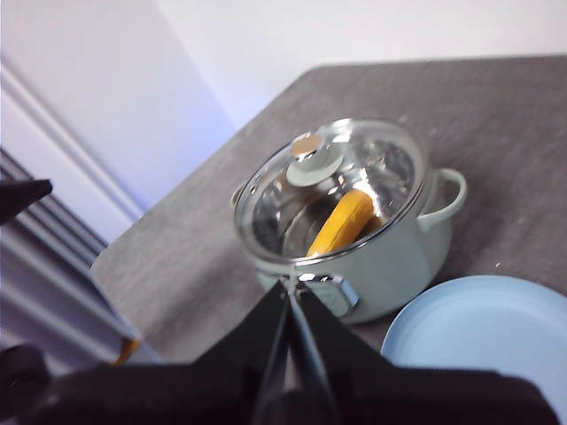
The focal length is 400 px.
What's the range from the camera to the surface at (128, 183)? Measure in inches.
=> 61.7 in.
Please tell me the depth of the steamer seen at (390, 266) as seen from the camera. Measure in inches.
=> 16.0 in.
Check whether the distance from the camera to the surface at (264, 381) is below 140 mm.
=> Yep.
